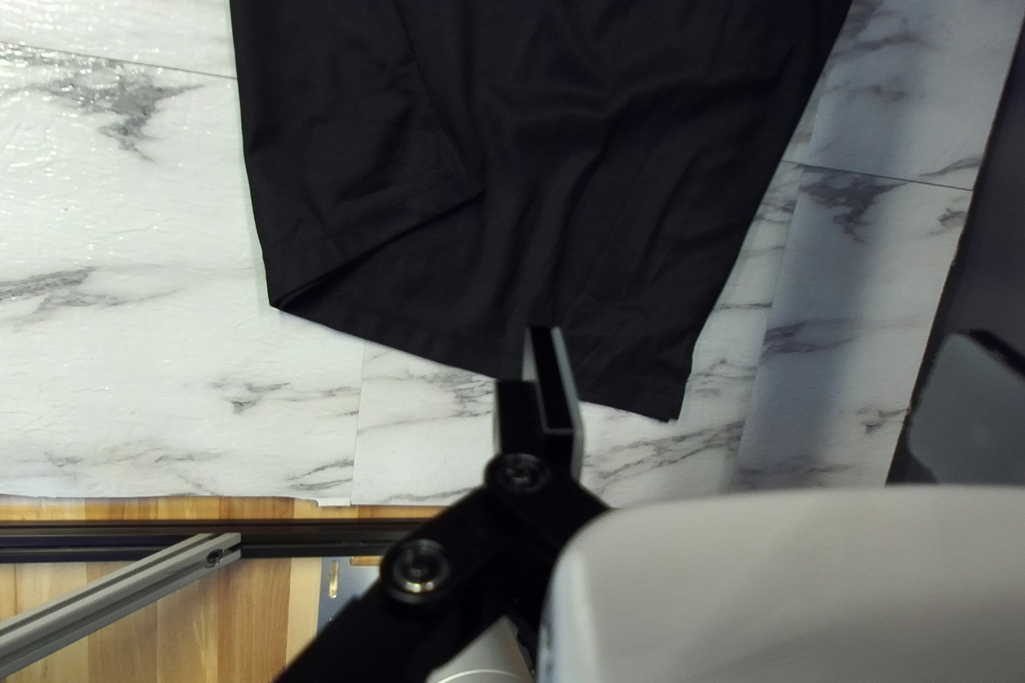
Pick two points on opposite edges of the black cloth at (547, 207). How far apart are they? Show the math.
True size ≈ 34.8 cm
Opposite edges: (253, 207), (756, 207)
Size in pixels = 756 − 253 = 503 px
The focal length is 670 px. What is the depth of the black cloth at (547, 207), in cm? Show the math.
Distance = focal length × true size / size in pixels = 670 × 34.8 / 503 = 46.4 cm
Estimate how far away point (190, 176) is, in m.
0.406
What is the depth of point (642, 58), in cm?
44.3
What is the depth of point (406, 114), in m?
0.420
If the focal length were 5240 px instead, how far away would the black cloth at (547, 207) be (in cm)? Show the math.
Distance = focal length × true size / size in pixels = 5240 × 34.8 / 503 = 362.5 cm
